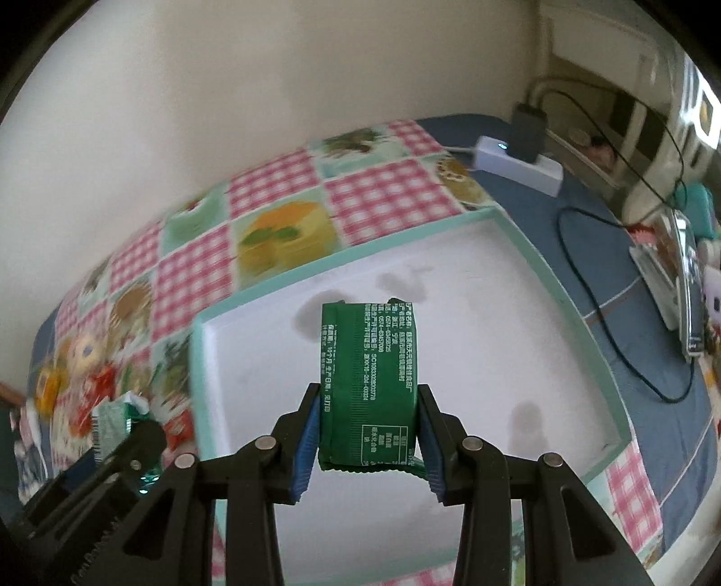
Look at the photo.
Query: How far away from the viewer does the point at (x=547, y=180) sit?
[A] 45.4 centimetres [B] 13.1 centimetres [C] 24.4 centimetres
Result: [C]
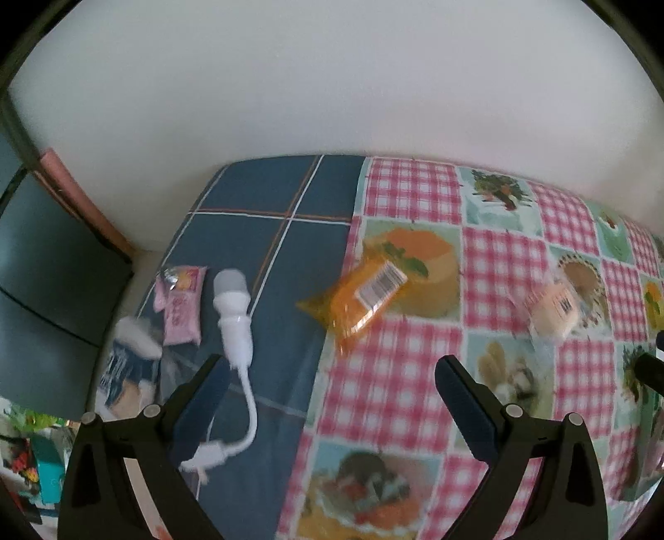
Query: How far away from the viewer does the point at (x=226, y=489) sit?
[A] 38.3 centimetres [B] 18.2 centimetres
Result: [B]
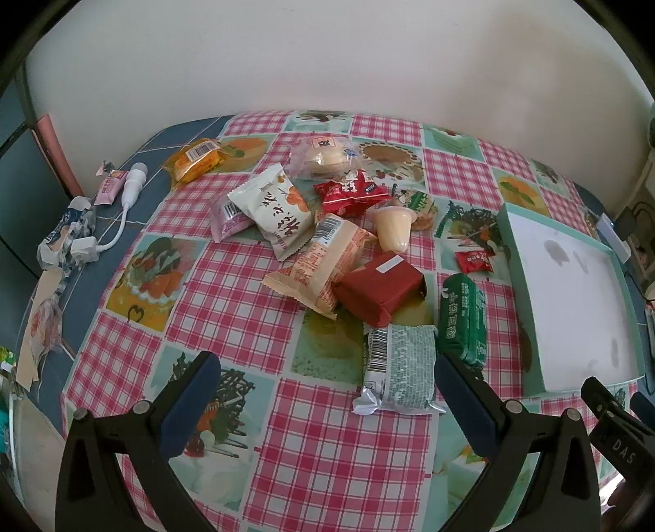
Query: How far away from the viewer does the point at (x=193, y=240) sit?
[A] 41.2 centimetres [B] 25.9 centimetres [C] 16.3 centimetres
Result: [B]
